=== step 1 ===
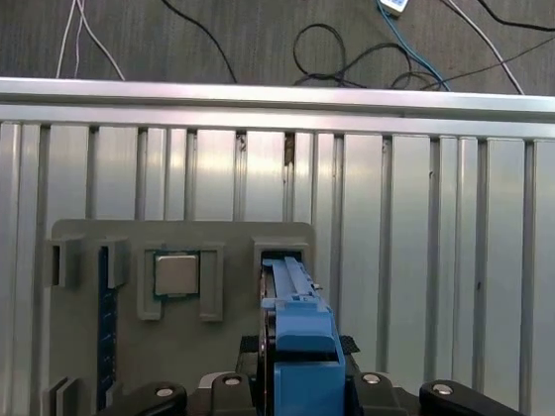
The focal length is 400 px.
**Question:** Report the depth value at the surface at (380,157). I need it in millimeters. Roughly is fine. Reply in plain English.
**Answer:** Somewhere near 324 millimetres.

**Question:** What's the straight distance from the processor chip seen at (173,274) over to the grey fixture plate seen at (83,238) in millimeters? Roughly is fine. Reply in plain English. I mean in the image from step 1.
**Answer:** About 78 millimetres.

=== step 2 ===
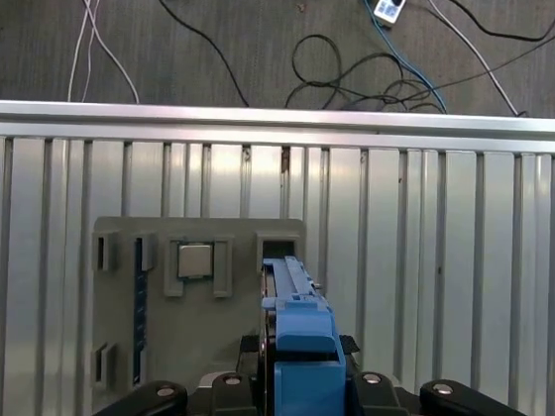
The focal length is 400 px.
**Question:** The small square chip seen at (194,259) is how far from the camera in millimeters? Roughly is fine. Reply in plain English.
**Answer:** Looks like 376 millimetres.

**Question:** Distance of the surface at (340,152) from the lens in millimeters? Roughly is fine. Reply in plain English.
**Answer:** It's roughly 400 millimetres from the lens.

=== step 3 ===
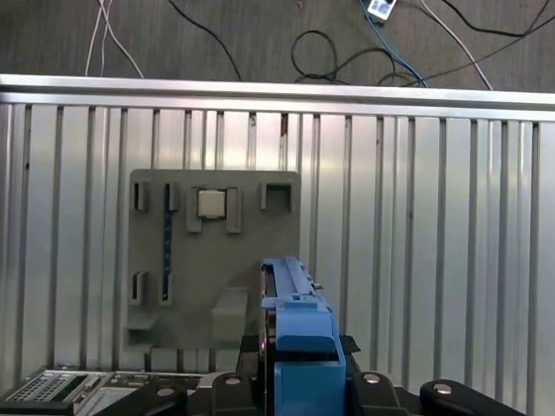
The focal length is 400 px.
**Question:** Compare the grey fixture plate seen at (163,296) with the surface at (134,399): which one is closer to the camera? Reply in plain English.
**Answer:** I'd say the surface at (134,399).

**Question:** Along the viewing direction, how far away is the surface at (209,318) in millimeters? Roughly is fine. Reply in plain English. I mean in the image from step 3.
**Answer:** Somewhere near 477 millimetres.

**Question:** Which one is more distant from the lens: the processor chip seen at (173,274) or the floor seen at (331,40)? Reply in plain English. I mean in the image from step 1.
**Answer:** The floor.

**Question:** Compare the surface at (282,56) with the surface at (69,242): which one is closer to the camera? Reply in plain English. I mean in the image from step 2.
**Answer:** The closer one is the surface at (69,242).

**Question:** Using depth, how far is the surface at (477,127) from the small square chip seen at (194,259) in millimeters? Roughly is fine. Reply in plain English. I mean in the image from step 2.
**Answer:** Around 314 millimetres.

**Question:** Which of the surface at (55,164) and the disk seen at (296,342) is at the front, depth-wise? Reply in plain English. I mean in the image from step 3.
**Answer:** It looks like the disk seen at (296,342) is nearer.

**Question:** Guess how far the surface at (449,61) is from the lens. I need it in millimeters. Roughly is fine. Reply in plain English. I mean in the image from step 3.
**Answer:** That's 1369 millimetres.

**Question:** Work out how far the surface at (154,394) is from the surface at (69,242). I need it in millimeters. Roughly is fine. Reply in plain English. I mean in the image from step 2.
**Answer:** About 335 millimetres, straight-line.

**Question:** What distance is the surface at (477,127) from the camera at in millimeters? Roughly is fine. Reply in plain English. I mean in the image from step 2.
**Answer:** The camera is 404 millimetres from the surface at (477,127).

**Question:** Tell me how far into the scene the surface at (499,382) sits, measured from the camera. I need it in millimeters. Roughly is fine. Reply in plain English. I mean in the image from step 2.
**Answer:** I'd say 405 millimetres.

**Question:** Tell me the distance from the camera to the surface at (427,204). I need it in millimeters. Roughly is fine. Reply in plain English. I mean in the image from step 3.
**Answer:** Looks like 497 millimetres.

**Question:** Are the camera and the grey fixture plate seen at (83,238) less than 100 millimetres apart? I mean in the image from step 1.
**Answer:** Nope.

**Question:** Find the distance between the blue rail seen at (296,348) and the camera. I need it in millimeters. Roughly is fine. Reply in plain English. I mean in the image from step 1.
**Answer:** Roughly 124 millimetres.

